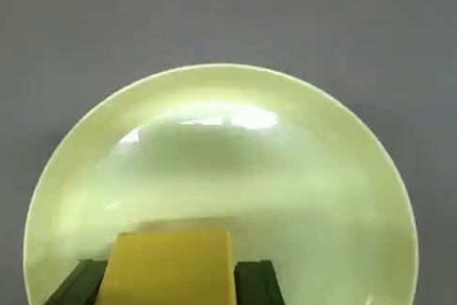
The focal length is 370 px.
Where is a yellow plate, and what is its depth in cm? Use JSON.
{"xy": [242, 148], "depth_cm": 18.3}
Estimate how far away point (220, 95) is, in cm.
17.9
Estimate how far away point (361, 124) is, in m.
0.171
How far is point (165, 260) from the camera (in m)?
0.135
